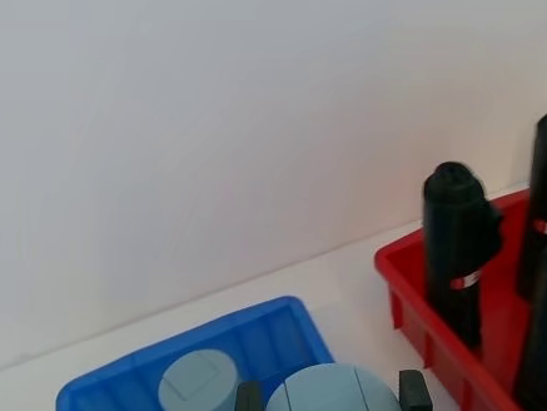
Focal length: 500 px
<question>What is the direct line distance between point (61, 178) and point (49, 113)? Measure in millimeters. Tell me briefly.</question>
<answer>The distance separating point (61, 178) and point (49, 113) is roughly 51mm.</answer>
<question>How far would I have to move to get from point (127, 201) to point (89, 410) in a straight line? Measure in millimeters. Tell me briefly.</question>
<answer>Going straight from point (127, 201) to point (89, 410) covers 160mm.</answer>
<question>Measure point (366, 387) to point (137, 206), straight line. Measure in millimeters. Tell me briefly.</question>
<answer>From point (366, 387) to point (137, 206) it is 288mm.</answer>
